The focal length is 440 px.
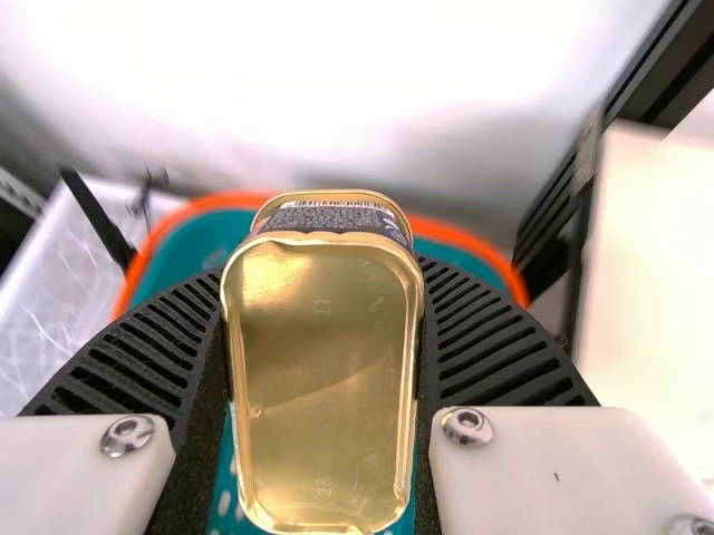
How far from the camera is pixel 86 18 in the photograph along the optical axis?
418 millimetres

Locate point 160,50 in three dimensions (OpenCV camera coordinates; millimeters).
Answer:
(-197, -210, 432)

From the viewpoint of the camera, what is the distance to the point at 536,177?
448 millimetres

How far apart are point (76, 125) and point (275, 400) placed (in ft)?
2.232

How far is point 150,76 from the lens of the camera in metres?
0.474

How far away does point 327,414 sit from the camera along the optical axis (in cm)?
11.0

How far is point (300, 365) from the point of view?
107mm

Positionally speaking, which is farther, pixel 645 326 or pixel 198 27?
pixel 198 27

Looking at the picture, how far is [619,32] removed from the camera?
0.947ft

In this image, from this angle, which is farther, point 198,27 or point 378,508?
point 198,27

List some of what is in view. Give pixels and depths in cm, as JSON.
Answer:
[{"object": "can", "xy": [320, 389], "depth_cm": 10.9}]

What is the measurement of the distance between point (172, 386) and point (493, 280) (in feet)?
0.854

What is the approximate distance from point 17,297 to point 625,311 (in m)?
0.595

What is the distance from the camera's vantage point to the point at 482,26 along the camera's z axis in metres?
0.313

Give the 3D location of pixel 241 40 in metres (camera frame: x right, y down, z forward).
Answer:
(-0.104, -0.198, 0.389)

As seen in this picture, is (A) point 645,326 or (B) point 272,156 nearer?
(A) point 645,326

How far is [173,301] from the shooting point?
106mm

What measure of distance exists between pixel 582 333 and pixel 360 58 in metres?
0.279
